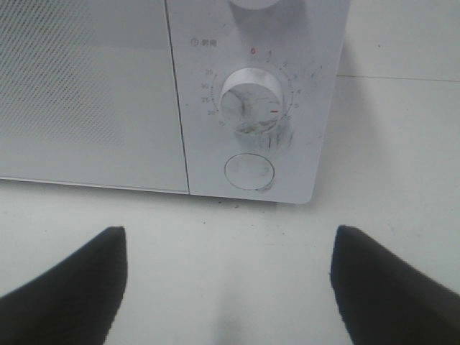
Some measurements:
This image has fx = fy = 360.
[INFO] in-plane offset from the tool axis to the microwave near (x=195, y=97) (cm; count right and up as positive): (-1.9, +2.8)
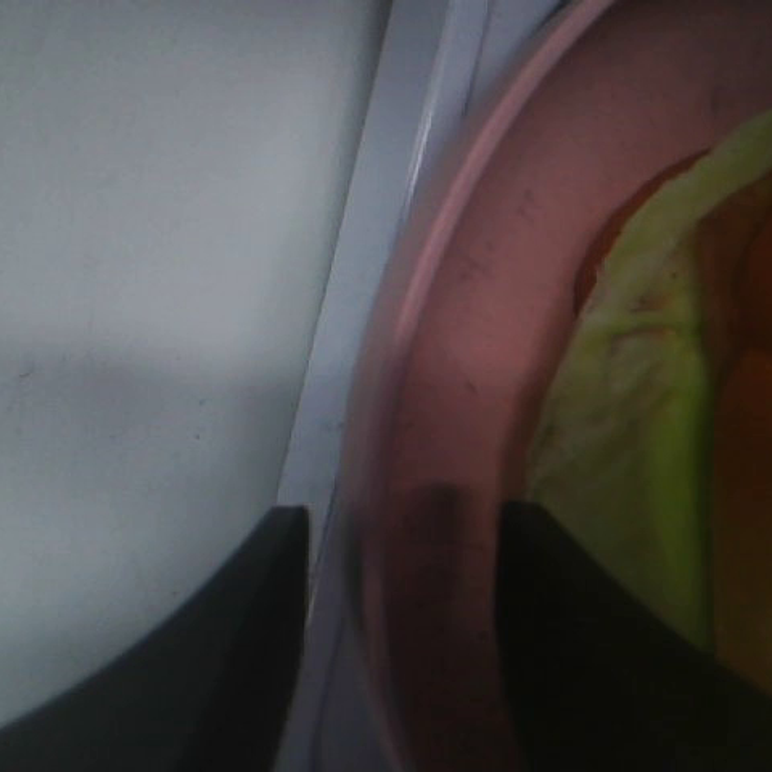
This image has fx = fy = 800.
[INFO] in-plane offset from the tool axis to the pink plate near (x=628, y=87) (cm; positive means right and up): (+4.0, +6.5)
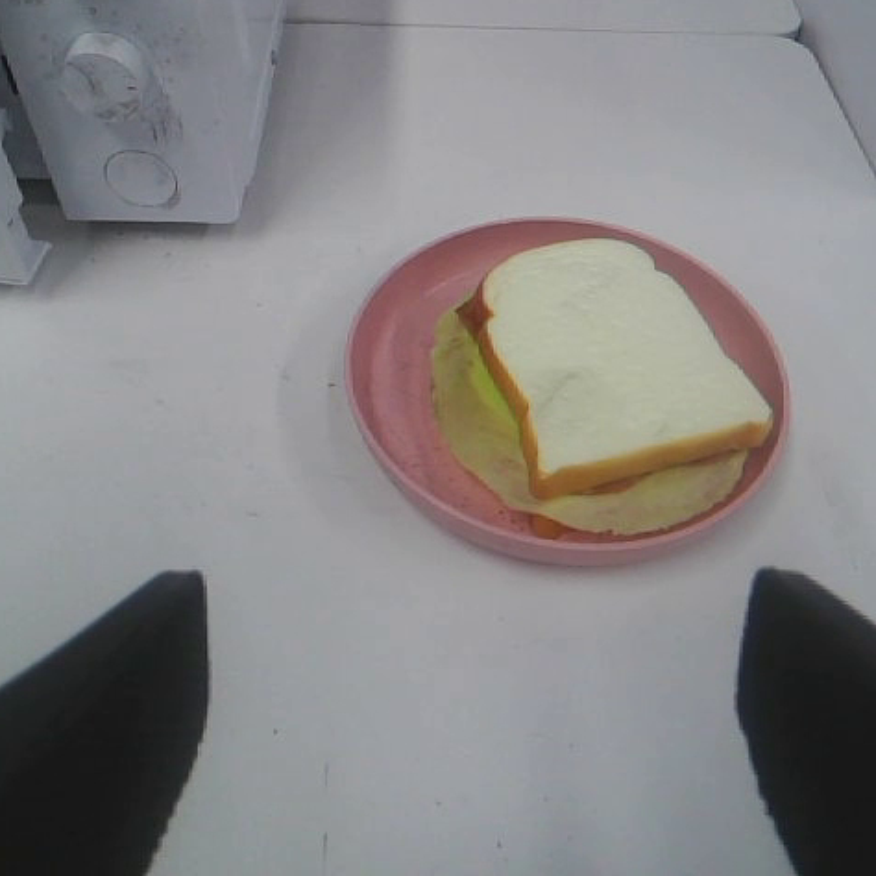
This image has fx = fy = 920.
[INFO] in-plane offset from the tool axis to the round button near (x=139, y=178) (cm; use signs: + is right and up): (-16.8, +0.7)
